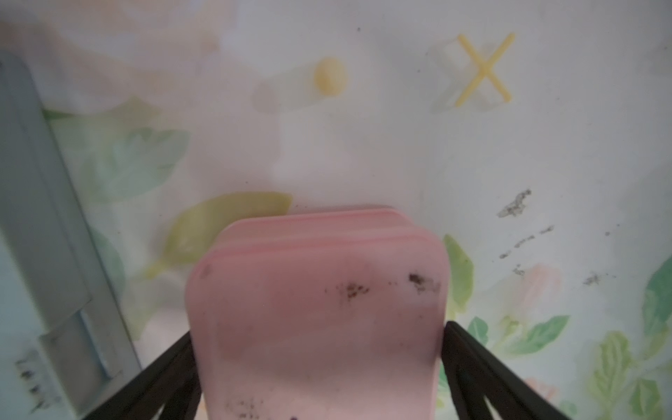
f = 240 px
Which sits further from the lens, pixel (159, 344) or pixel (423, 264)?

pixel (159, 344)

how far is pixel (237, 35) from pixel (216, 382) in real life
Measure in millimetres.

approx. 106 mm

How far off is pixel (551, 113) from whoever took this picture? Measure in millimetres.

approx. 100 mm

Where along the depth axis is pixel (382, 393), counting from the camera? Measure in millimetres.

approx. 82 mm

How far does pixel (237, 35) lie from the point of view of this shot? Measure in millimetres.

approx. 79 mm

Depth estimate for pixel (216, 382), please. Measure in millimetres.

approx. 74 mm

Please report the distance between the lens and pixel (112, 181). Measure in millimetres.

approx. 85 mm

